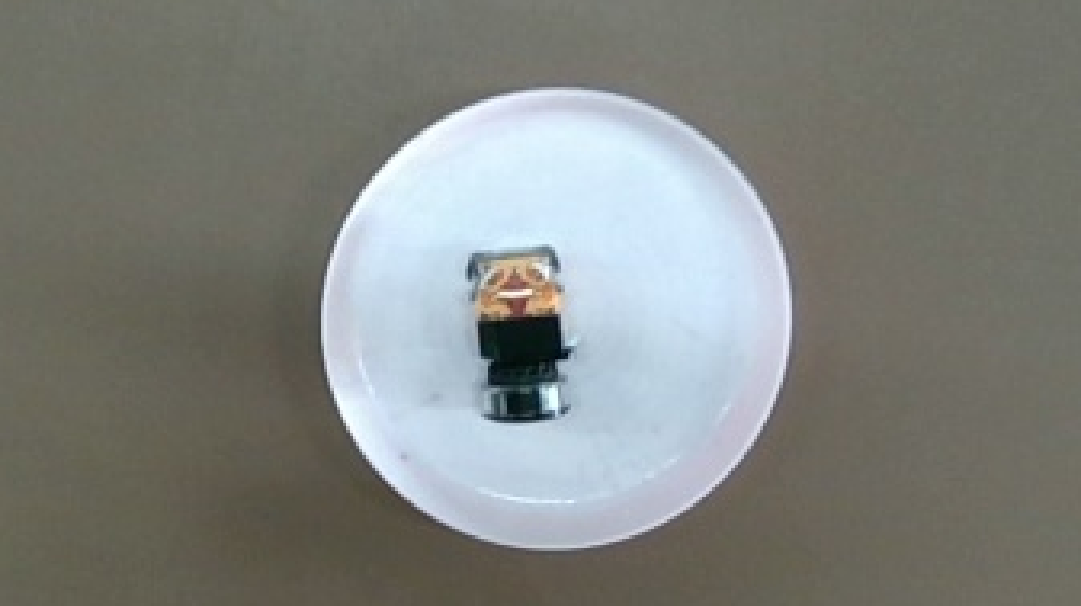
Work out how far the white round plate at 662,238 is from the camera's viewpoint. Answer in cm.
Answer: About 50.0 cm from the camera.
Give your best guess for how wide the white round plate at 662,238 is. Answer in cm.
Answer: That'd be about 18.8 cm.
